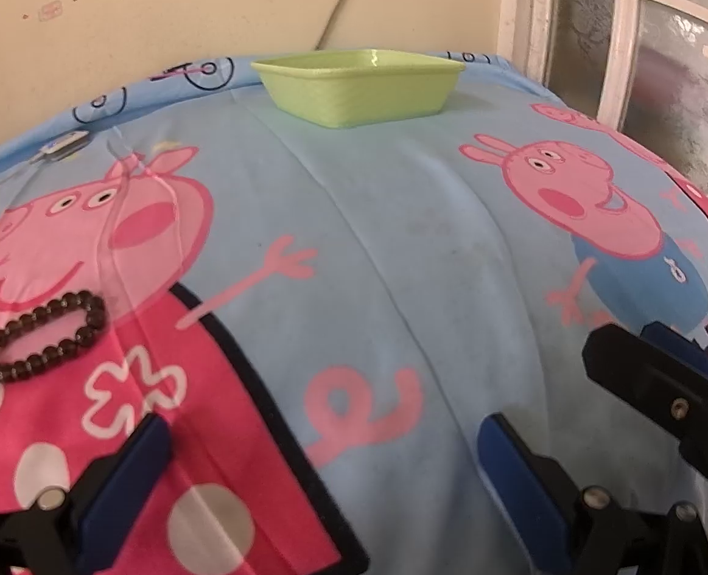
1. Let me know the depth of the spot at pixel (229, 129).
0.305 metres
2. Please compute the straight-line distance between the spot at pixel (22, 274) and the spot at pixel (229, 129).
0.215 metres
3. How far from the camera would you say the spot at pixel (349, 313) is?
0.142 metres
4. From the camera's point of view, which is nearer: the spot at pixel (628, 372) or the spot at pixel (22, 274)?
the spot at pixel (628, 372)
5. Does the spot at pixel (60, 162) appear deeper in the image than the spot at pixel (30, 451)?
yes
6. What's the camera's distance to the spot at pixel (277, 330)?
0.135 metres
